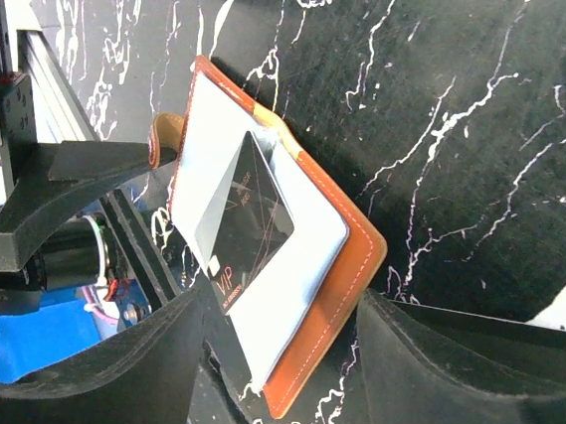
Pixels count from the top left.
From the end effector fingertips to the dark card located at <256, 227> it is 6 cm.
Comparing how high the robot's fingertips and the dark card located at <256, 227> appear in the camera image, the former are lower.
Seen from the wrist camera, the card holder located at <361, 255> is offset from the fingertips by 3 cm to the right.
